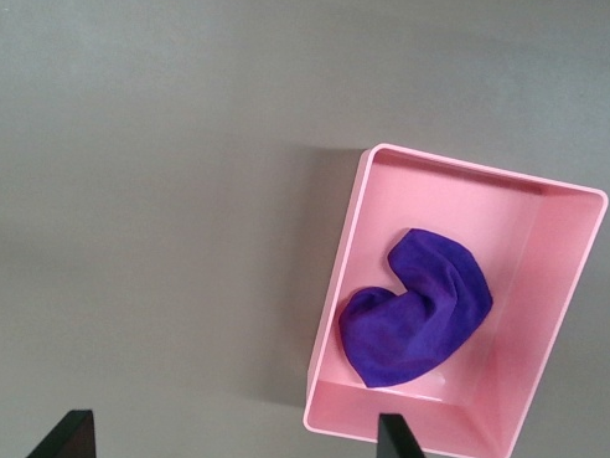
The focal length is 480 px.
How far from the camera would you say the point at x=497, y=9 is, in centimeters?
54.1 centimeters.
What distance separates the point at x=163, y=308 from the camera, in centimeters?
59.3 centimeters.
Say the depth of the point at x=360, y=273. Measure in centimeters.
59.7 centimeters.
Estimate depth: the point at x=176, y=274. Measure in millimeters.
585 millimeters.
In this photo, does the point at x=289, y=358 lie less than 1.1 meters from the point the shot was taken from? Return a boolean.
True
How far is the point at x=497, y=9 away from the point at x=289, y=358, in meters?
0.471 meters.
